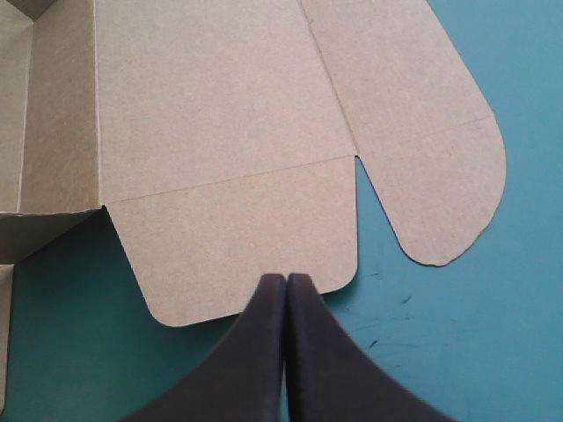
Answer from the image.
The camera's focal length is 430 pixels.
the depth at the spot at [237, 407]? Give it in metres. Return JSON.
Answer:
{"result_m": 0.061}
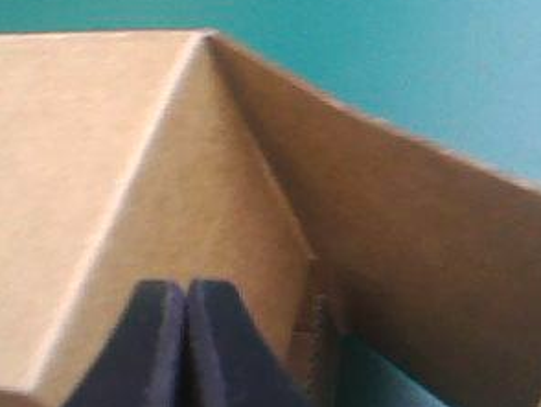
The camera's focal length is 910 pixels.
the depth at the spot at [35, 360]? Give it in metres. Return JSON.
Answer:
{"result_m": 0.168}
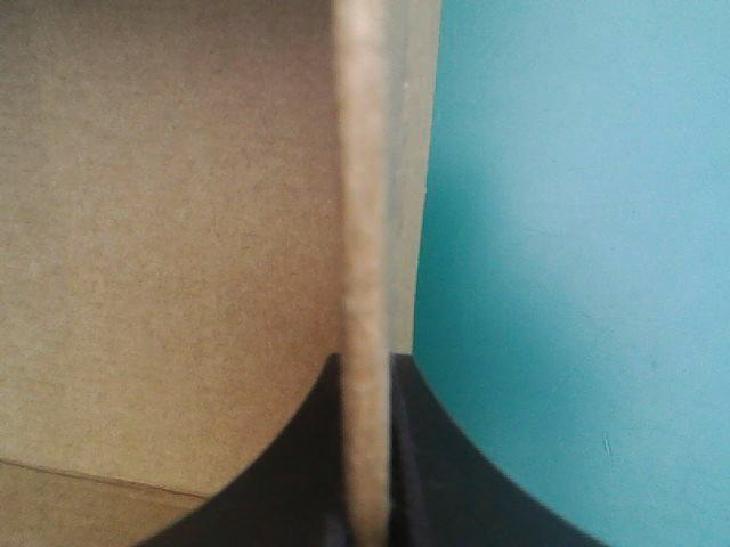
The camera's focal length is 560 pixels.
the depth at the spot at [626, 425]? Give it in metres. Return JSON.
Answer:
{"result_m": 0.229}
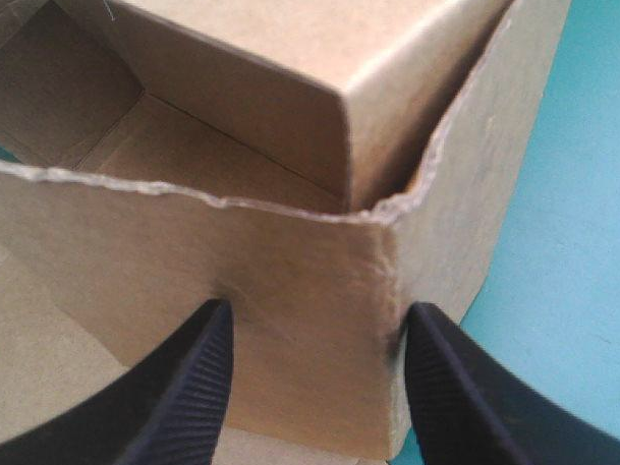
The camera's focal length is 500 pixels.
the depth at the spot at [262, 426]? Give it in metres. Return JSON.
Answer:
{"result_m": 0.237}
